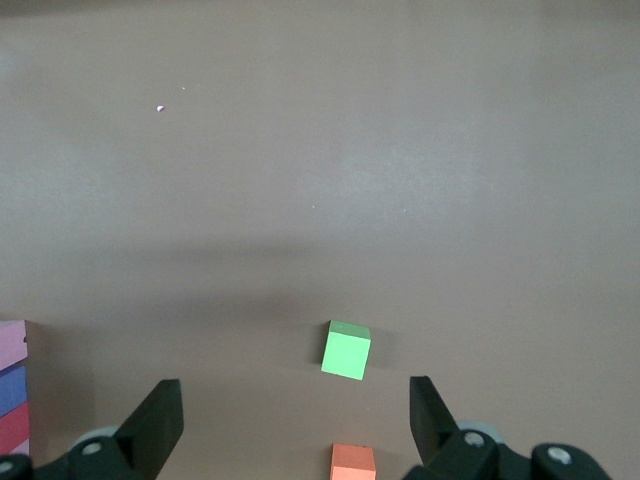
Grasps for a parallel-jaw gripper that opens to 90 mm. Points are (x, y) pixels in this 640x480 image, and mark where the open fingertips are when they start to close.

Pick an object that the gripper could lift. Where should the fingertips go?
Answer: [[318, 342], [371, 353]]

